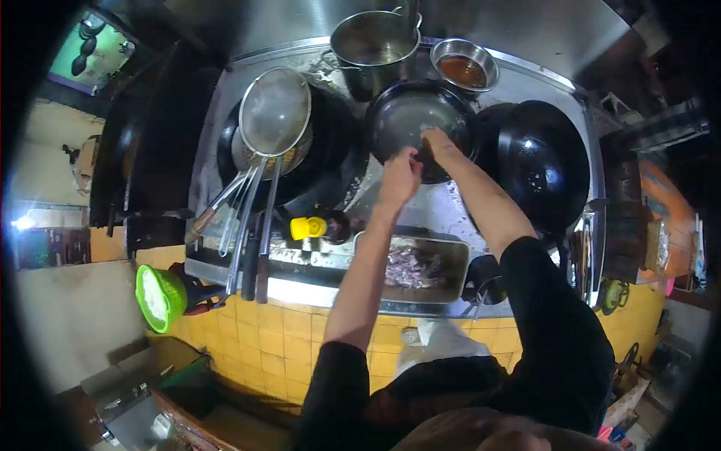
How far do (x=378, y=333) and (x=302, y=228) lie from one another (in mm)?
1170

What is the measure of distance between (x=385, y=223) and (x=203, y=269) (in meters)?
0.65

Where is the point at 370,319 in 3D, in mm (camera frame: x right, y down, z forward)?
(3, 145, 344)

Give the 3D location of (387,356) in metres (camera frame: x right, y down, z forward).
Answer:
(0.117, 0.788, 1.251)

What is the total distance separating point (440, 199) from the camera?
60.2 cm

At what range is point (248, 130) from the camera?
0.54 m

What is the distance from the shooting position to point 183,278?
899 mm

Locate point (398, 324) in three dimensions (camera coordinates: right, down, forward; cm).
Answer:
(17.4, 55.7, 123.7)

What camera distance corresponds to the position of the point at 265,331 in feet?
4.47

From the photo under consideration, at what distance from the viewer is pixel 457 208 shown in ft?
1.96

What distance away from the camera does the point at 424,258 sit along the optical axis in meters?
0.59

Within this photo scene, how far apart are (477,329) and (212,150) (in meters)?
1.63

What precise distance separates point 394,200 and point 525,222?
0.22 metres

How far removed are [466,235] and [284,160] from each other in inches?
21.39

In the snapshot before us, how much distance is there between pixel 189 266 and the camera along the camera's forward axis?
2.099 ft

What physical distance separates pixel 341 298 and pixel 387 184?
0.678 feet

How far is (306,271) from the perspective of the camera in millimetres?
665

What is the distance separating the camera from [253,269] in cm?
50.0
